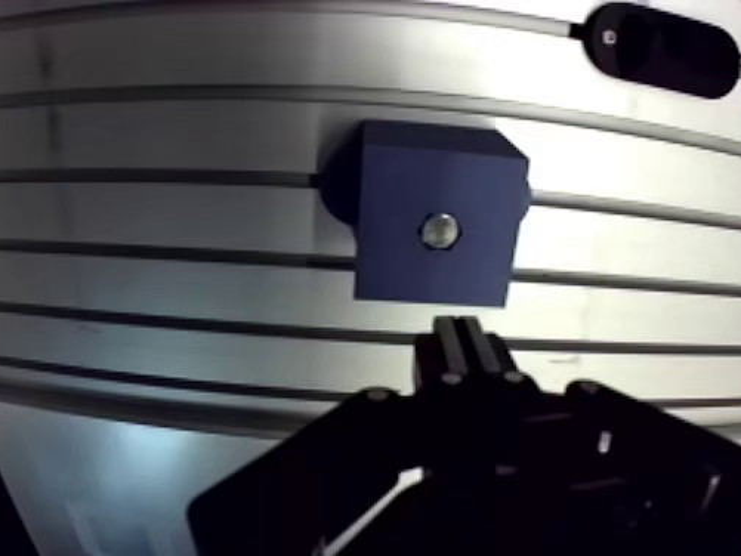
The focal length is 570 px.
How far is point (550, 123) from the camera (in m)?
0.299
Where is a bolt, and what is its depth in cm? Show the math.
Location: (441, 226)
Opposite edges: (420, 231), (459, 231)
Apparent span = 459 - 420 = 39 px
Physical span ≈ 1.8 cm
Depth = focal length · physical span / apparent span = 570 · 1.8 / 39 = 26.3 cm
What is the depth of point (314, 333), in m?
0.367
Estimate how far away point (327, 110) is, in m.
0.299
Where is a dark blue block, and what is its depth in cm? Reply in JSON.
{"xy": [413, 170], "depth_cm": 24.2}
